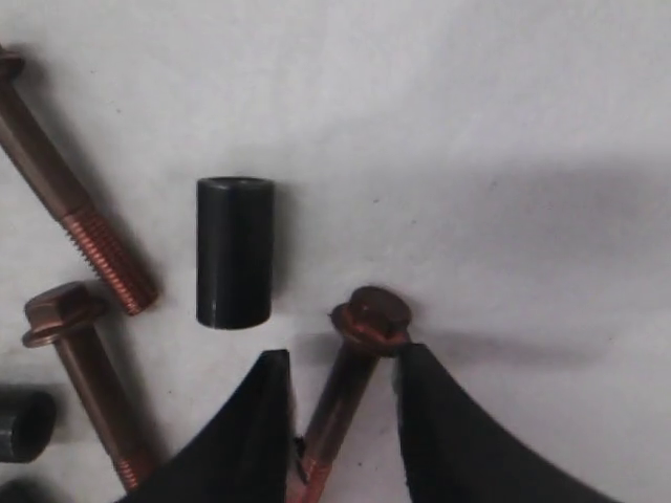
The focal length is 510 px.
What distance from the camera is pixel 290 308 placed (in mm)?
129

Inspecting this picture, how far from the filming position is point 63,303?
11.8 cm

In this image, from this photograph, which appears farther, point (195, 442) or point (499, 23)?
point (499, 23)

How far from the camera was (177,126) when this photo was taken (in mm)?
122

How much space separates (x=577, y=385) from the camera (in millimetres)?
129

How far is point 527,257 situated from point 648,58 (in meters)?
0.051

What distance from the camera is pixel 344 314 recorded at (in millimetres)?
122

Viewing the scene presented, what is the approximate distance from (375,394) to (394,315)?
1.00 inches

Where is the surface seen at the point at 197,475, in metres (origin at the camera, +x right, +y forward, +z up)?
(-0.020, 0.072, -0.034)

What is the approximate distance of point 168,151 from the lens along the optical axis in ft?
0.403

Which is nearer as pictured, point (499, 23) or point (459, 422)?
point (459, 422)

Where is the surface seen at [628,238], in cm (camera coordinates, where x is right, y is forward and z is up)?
(6.8, 12.2, -0.2)

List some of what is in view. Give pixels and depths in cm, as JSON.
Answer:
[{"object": "sleeve", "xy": [236, 253], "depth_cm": 11.1}]

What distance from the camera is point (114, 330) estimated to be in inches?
5.18

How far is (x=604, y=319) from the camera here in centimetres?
12.6

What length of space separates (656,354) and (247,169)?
0.357ft

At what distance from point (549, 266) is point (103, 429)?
0.378 ft

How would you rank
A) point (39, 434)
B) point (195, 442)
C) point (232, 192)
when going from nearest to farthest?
1. point (195, 442)
2. point (232, 192)
3. point (39, 434)
